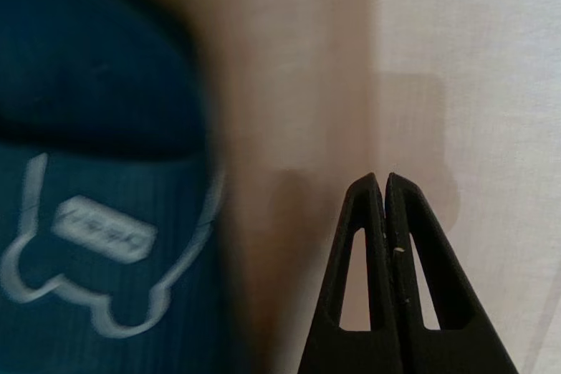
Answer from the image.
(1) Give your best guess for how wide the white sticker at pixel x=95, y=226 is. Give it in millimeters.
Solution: 17 millimeters
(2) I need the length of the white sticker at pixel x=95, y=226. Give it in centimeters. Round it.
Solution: 4 centimeters
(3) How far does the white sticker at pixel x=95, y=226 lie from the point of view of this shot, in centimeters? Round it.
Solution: 17 centimeters
